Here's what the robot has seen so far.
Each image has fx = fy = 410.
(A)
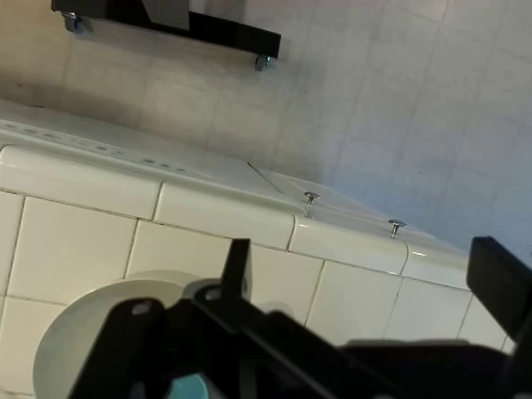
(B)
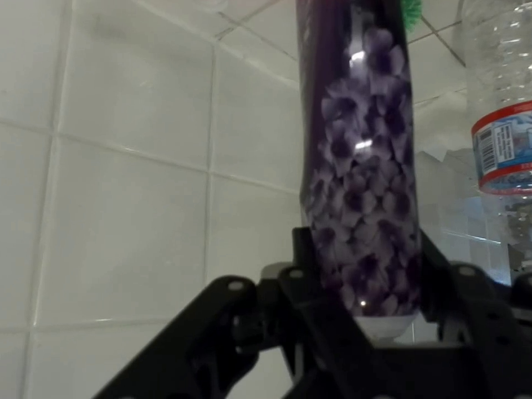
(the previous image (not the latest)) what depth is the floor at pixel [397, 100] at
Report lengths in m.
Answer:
Approx. 1.41 meters.
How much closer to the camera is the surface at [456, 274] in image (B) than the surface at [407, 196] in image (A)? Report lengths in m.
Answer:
1.37 meters.
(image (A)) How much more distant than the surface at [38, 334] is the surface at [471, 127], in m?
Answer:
Approx. 1.02 meters.
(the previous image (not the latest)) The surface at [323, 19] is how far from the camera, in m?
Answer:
Approx. 1.32 meters.
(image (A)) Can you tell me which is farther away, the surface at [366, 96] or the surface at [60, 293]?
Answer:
The surface at [366, 96].
